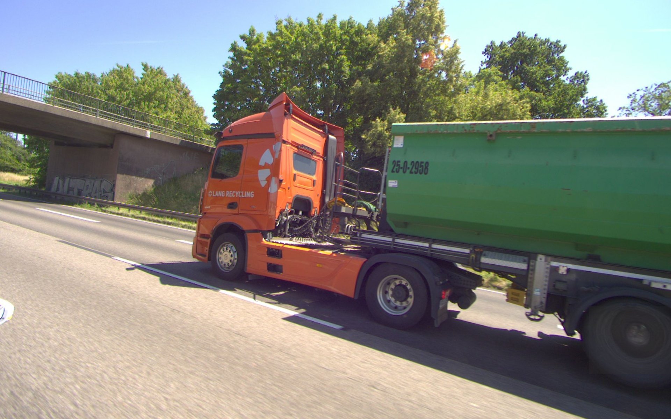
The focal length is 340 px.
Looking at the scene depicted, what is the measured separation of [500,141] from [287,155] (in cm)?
377

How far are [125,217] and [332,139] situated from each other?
2022cm

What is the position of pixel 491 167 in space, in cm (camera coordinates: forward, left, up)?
(483, -216, 70)

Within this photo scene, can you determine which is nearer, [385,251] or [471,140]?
[471,140]

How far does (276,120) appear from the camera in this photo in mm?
7030

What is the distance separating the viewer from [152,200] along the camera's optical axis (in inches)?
1031

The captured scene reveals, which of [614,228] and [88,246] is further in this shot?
[88,246]

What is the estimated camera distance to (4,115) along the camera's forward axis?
22564mm

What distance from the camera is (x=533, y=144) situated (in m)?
4.67

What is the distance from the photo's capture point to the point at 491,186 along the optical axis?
4823 mm

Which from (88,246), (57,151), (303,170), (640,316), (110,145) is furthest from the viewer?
(57,151)

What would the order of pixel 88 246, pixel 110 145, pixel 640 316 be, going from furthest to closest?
pixel 110 145, pixel 88 246, pixel 640 316

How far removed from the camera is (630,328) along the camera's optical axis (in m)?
4.12

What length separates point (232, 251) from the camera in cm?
727

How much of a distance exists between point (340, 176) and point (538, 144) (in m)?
4.53

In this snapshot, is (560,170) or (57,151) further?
(57,151)

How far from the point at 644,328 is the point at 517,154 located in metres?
2.48

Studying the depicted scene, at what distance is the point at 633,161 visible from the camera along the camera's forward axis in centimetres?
411

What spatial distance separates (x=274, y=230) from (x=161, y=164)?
2732 cm

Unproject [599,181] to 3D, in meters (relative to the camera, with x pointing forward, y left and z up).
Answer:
(4.23, -3.23, 0.44)

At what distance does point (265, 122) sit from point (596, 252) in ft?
20.1

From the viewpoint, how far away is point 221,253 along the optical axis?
738cm

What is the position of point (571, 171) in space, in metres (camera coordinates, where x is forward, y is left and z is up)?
(4.37, -2.97, 0.57)
